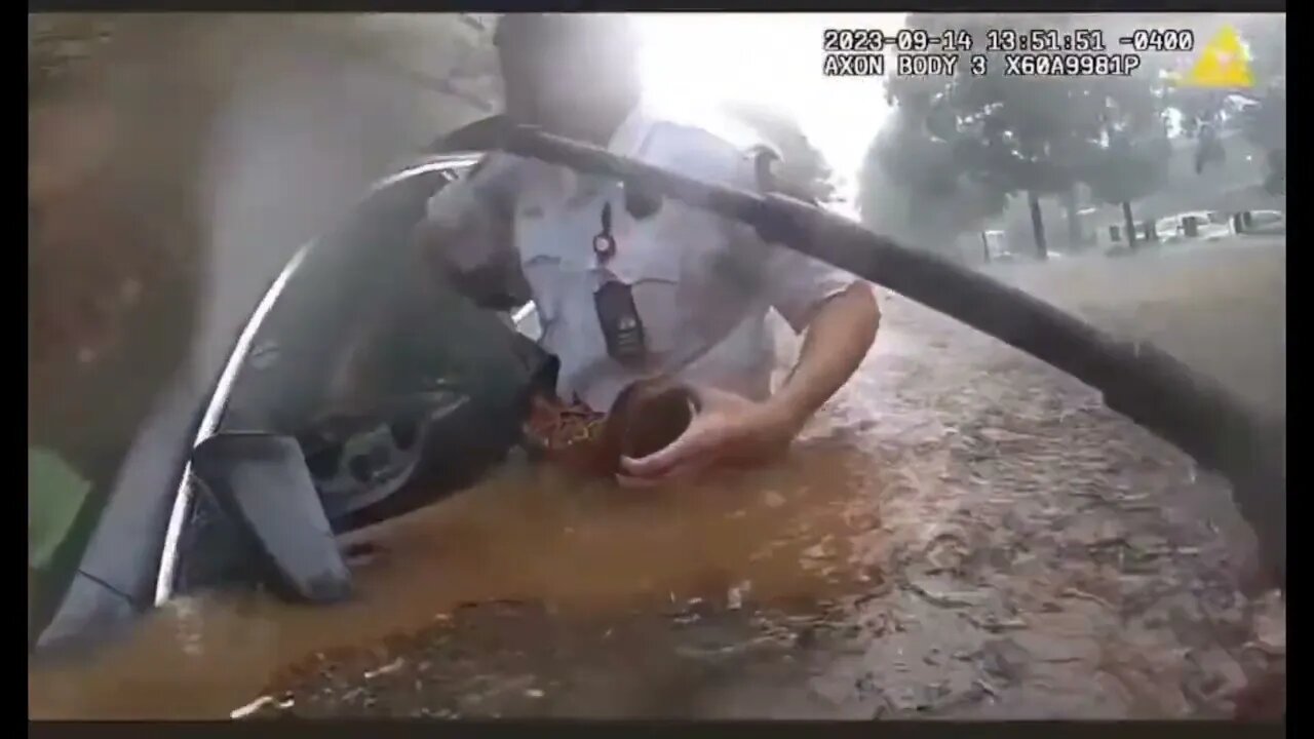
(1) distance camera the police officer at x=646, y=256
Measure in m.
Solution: 2.678 m
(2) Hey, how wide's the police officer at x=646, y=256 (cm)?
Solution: 41.6 cm
